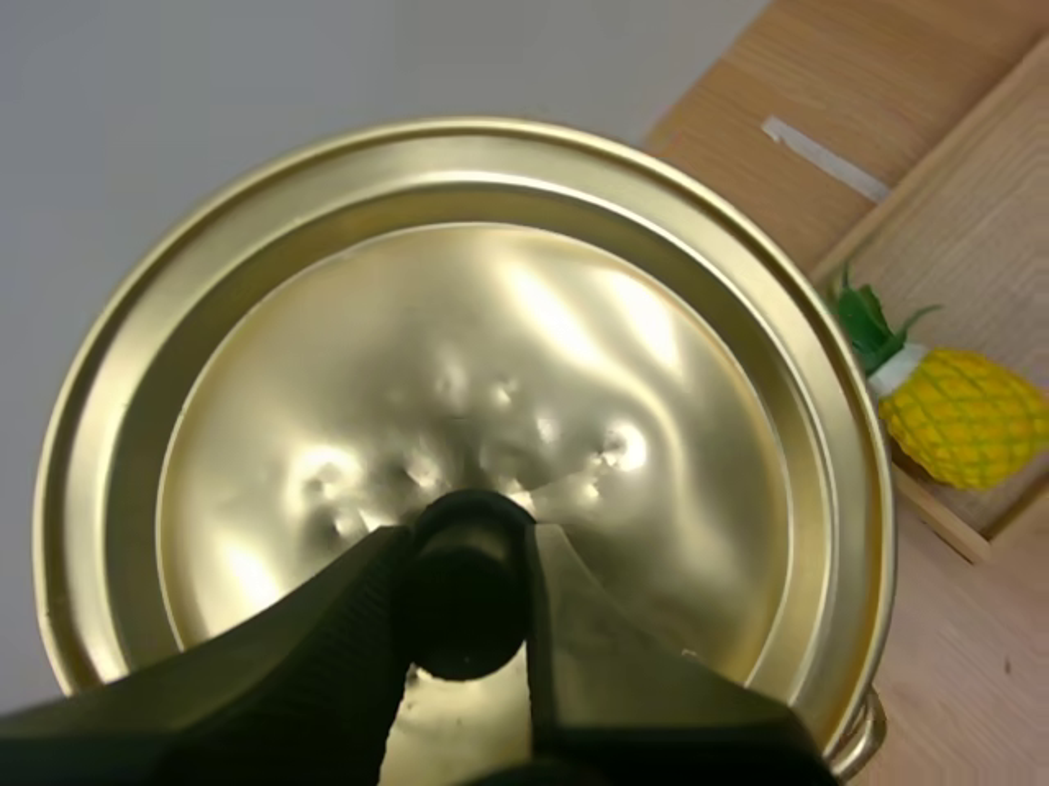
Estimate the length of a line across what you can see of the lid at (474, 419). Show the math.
Real size: about 16.3 cm
Edges: (64, 386), (883, 452)
Size in the image = sqrt((883 - 64)^2 + (452 - 386)^2) = 822 px
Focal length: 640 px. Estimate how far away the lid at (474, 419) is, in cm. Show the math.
Depth = focal length * real size / size in the image = 640 * 16.3 / 822 = 12.7 cm
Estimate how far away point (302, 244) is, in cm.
13.0
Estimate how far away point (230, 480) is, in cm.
13.9
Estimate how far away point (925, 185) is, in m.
0.40
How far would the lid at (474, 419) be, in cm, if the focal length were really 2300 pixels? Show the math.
Depth = focal length * real size / size in the image = 2300 * 16.3 / 822 = 45.6 cm
